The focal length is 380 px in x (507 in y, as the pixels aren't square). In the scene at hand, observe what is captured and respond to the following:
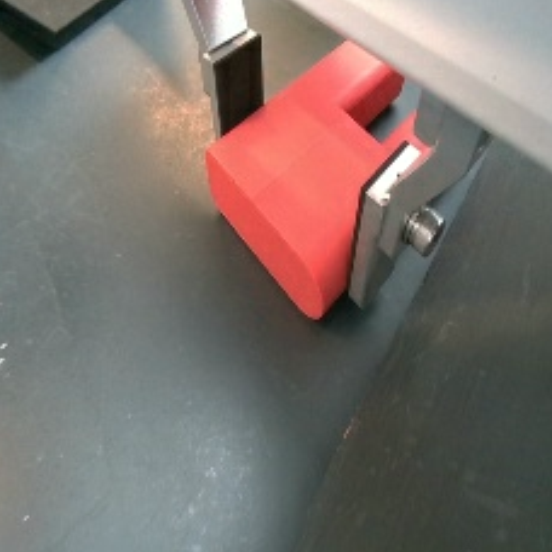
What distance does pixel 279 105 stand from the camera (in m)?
0.162

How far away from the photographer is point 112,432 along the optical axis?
0.404 feet

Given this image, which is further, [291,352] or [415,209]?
[291,352]

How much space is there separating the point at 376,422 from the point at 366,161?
0.076 metres

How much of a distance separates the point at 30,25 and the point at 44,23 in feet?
0.035

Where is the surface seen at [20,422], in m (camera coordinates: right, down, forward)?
(-0.084, 0.036, 0.124)

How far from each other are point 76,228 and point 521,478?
0.530 ft

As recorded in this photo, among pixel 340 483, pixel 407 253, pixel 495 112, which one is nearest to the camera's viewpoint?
pixel 495 112

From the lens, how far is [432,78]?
0.228ft

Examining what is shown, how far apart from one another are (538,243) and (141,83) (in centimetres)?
18.1

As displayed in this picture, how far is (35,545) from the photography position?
0.110 m

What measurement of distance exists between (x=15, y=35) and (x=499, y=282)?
0.251 meters

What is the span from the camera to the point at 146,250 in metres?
0.152

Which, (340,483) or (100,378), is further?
(100,378)

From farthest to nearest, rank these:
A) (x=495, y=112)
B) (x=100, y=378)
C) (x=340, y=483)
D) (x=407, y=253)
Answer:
(x=407, y=253), (x=100, y=378), (x=340, y=483), (x=495, y=112)

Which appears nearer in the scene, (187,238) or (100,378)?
(100,378)

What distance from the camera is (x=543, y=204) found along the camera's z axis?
4.76 inches

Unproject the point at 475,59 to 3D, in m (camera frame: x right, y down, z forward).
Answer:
(0.033, -0.027, 0.063)

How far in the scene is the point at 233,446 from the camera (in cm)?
12.2

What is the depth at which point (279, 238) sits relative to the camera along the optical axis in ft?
0.442

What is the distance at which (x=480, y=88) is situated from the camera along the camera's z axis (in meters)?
0.064

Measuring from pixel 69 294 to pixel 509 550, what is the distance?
147mm

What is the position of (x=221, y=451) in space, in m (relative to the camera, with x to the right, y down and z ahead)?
(-0.018, 0.042, 0.121)
